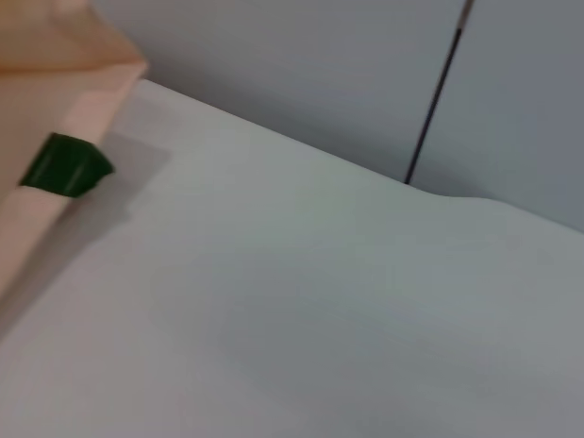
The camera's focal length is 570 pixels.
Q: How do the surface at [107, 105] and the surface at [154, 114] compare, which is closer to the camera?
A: the surface at [107, 105]
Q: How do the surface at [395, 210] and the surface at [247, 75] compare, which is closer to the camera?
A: the surface at [395, 210]
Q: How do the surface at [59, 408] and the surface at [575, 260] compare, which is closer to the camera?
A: the surface at [59, 408]
